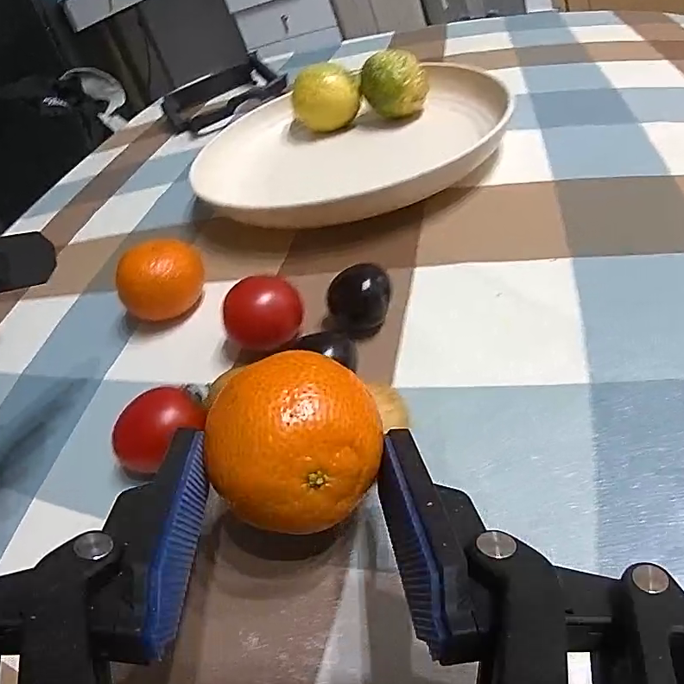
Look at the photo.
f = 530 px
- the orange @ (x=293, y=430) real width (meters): 0.04
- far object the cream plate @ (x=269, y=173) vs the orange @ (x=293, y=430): cream plate
